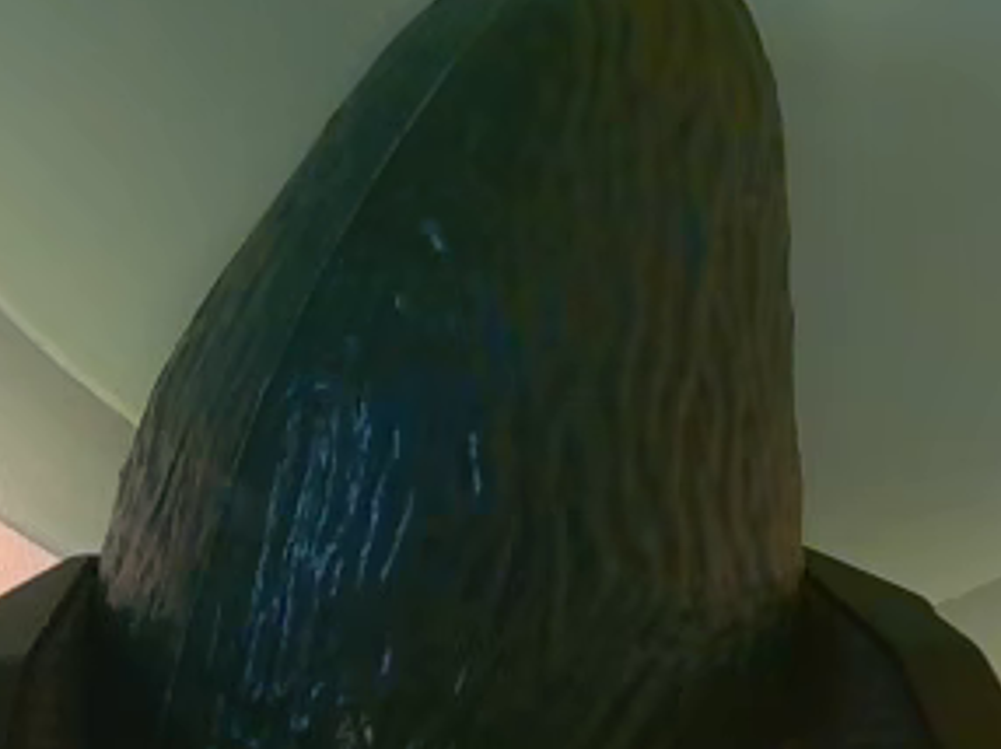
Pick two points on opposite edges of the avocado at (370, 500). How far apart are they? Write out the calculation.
Real size ~ 5.5 cm
Endpoints: (117, 500), (799, 500)
Apparent size = 799 - 117 = 682 px
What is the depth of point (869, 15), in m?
0.136
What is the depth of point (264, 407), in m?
0.098
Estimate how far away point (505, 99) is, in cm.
9.8
